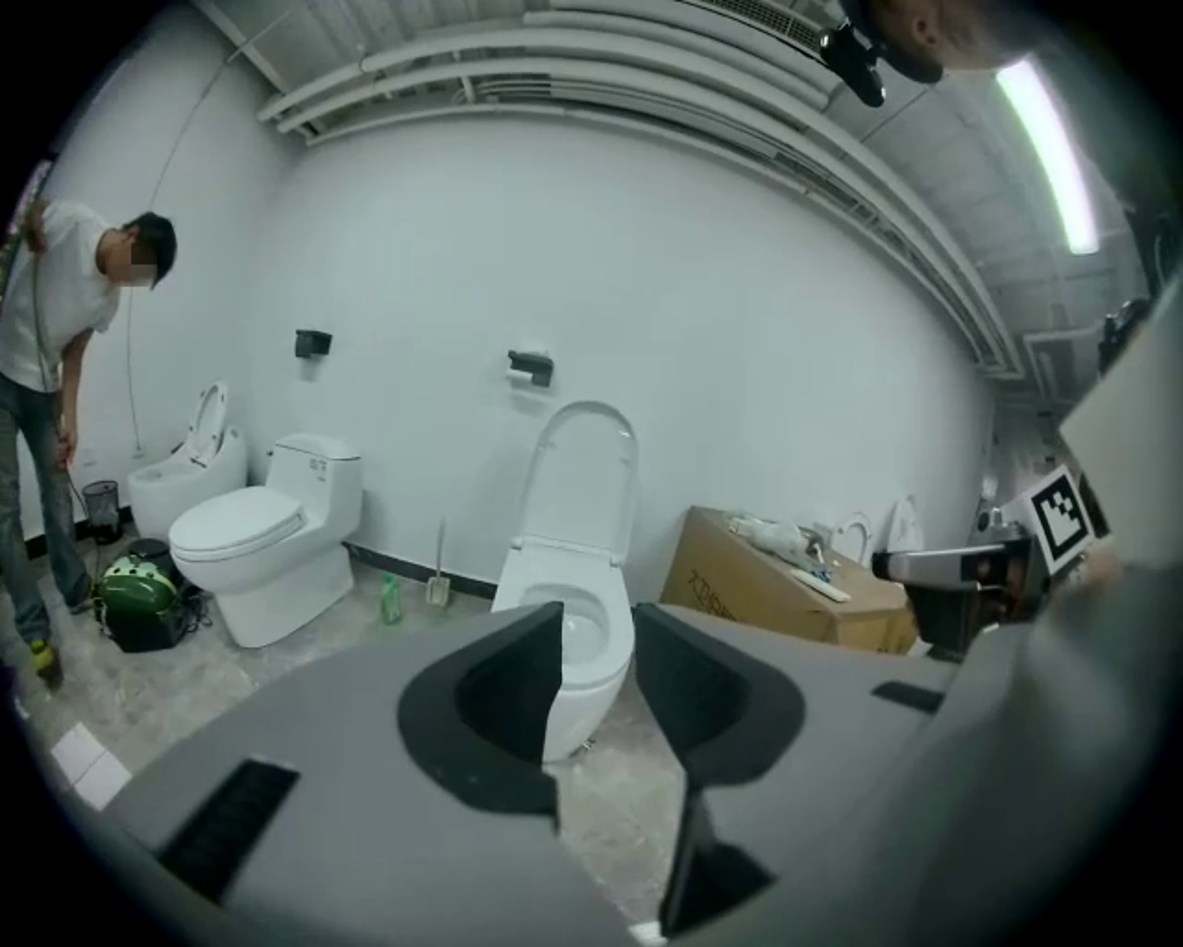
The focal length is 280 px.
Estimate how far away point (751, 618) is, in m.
0.648
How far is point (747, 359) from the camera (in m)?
1.129
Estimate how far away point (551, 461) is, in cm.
92.2
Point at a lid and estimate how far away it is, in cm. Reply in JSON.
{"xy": [577, 472], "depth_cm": 93.4}
